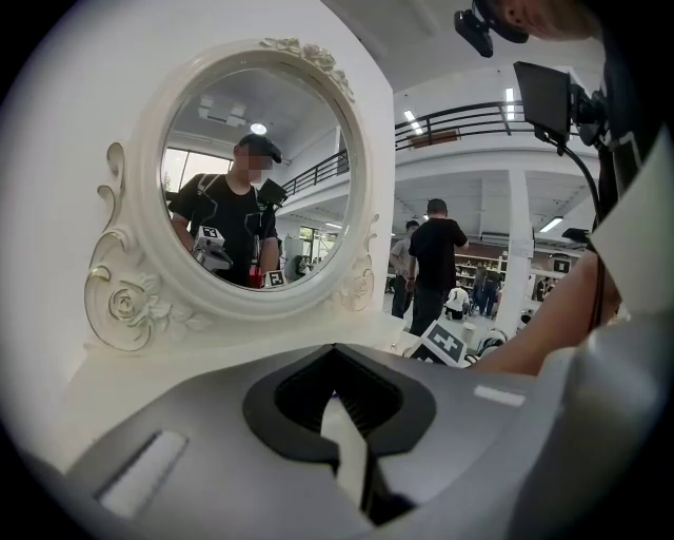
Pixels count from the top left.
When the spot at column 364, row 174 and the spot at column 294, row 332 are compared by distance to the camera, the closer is the spot at column 294, row 332.
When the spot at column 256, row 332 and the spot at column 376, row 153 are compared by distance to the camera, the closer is the spot at column 256, row 332.
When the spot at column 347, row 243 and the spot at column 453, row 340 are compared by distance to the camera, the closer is the spot at column 453, row 340.
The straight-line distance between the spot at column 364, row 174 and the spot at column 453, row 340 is 445 mm.
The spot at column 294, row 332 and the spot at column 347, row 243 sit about 257 mm from each other.
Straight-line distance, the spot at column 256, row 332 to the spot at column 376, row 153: 634 mm.
